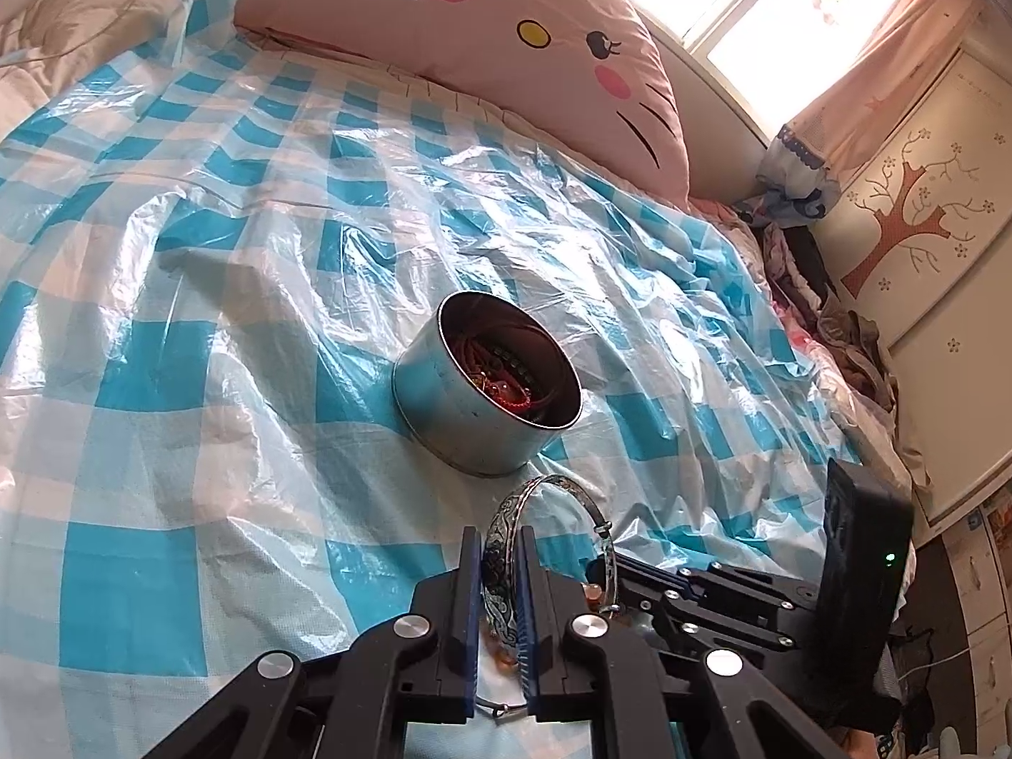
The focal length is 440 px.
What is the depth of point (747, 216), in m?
1.199
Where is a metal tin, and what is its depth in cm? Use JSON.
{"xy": [484, 440], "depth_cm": 21.6}
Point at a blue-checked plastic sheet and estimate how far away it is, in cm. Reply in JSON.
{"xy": [178, 285], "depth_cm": 18.5}
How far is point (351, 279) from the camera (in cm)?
25.0
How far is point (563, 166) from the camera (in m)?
0.684
